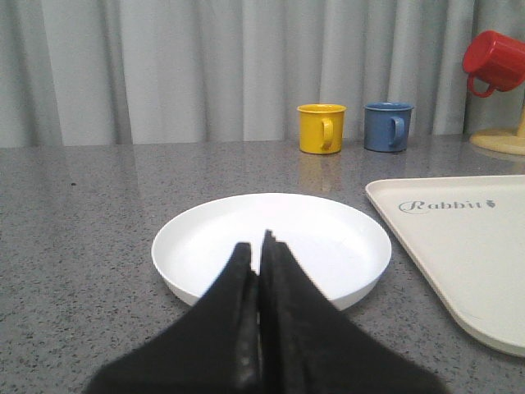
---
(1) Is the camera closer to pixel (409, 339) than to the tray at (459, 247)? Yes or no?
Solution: yes
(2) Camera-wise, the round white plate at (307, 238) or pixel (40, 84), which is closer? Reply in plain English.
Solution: The round white plate at (307, 238) is closer.
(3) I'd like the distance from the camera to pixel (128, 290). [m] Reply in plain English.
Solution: It's about 0.293 m away.
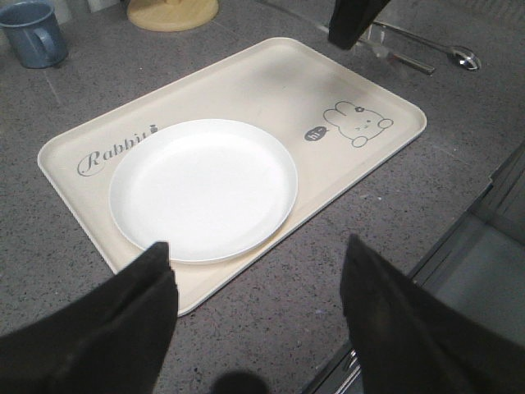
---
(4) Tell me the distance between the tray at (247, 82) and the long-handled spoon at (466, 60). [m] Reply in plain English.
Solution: I'd say 0.301 m.
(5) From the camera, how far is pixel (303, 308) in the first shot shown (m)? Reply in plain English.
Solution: I'd say 0.080 m.
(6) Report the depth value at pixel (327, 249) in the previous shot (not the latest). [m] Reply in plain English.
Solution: I'd say 0.341 m.
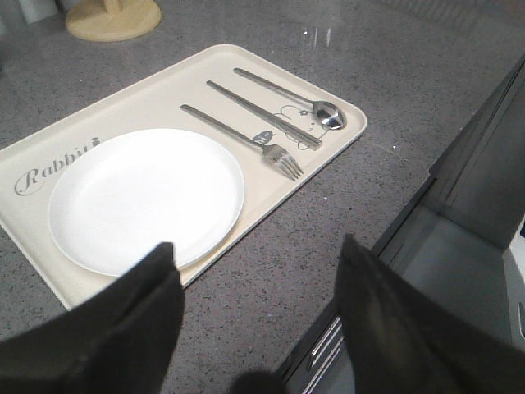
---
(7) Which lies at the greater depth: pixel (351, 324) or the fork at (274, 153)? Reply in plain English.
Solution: the fork at (274, 153)
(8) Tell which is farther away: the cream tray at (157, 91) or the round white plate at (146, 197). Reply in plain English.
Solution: The cream tray, by depth.
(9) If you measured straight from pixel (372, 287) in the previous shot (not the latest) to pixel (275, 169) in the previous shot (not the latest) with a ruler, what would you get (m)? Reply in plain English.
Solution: Just about 0.326 m.
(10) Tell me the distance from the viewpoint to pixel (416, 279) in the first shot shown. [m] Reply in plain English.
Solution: The depth is 0.295 m.
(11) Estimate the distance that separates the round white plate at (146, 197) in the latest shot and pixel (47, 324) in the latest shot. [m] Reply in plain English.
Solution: Estimated: 0.341 m.
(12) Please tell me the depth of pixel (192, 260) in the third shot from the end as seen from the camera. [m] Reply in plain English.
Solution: 0.326 m from the camera.
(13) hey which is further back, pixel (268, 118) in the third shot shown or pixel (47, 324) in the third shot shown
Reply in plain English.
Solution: I'd go with pixel (268, 118) in the third shot shown.
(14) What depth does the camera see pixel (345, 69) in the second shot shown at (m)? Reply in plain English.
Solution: 0.540 m from the camera.
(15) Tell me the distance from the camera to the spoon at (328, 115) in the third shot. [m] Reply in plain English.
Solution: Its depth is about 0.493 m.
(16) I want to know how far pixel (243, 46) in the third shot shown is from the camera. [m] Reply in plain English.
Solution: About 0.611 m.
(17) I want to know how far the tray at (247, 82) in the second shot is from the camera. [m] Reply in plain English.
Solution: Around 0.534 m.
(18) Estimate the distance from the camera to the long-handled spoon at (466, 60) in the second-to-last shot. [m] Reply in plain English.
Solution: Roughly 0.552 m from the viewpoint.
